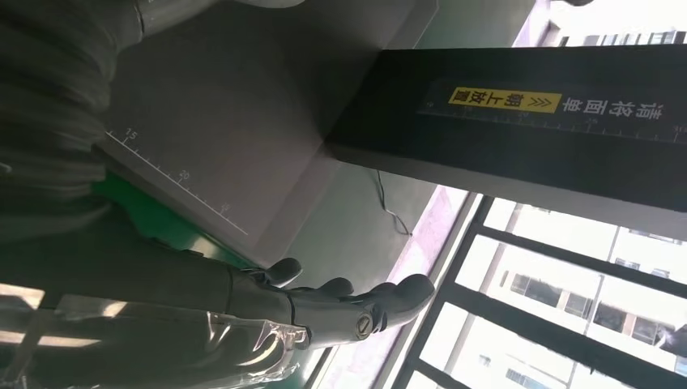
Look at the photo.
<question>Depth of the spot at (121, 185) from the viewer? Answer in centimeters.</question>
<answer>22 cm</answer>
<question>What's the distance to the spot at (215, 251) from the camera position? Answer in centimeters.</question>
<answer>29 cm</answer>
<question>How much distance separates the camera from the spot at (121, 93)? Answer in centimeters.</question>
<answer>20 cm</answer>
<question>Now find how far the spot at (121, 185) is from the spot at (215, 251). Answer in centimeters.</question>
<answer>9 cm</answer>
